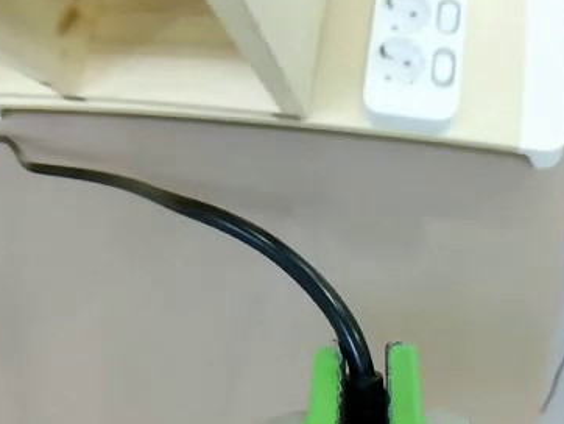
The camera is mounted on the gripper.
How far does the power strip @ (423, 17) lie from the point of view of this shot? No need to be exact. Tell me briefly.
From the lens, the power strip @ (423, 17) is about 39 cm away.
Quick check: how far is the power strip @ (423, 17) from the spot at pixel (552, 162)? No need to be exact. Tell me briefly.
The distance from the power strip @ (423, 17) to the spot at pixel (552, 162) is 17 cm.
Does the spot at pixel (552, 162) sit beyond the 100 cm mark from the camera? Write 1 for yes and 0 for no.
0
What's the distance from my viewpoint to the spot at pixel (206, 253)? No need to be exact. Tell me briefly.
Along the camera's viewing axis, the spot at pixel (206, 253) is 49 cm out.
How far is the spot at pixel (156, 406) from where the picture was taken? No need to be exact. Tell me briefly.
The distance from the camera to the spot at pixel (156, 406) is 49 cm.
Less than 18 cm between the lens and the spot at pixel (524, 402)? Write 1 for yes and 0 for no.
0
